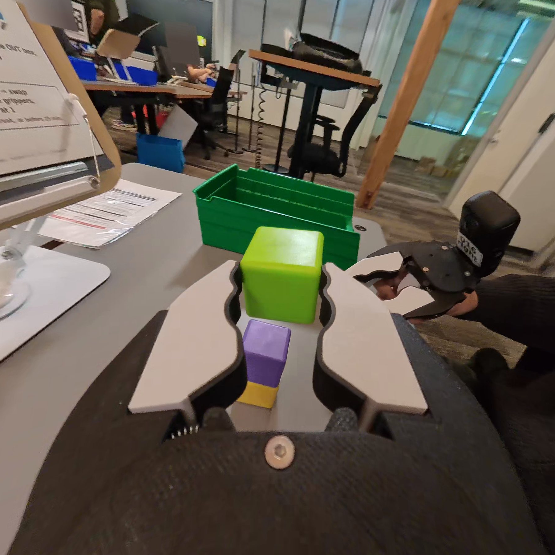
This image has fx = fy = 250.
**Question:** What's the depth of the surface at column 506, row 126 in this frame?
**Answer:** 9.1 ft

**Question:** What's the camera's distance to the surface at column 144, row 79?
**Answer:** 7.8 ft

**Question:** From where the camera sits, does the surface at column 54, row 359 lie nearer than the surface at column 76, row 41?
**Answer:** yes

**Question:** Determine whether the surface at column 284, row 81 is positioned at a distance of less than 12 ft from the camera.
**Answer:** yes

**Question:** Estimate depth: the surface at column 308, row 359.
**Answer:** 1.0 ft

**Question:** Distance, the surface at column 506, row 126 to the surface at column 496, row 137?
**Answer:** 0.4 ft

